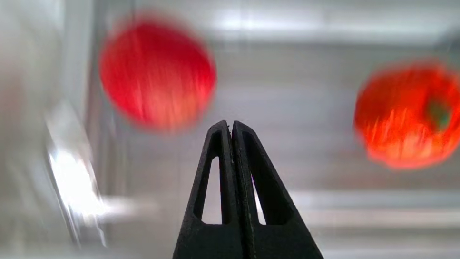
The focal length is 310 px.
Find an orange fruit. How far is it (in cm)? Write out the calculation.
Location: (412, 114)
Opposite edges: (400, 66), (426, 165)
Apparent span = √((426 − 400)² + (165 − 66)²) = 102 px
True span ≈ 7.7 cm
Distance from the camera = focal length × true span ÷ apparent span = 310 × 7.7 ÷ 102 = 23.4 cm
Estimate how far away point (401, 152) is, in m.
0.229
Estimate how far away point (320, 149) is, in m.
0.256
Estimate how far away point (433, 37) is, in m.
0.280
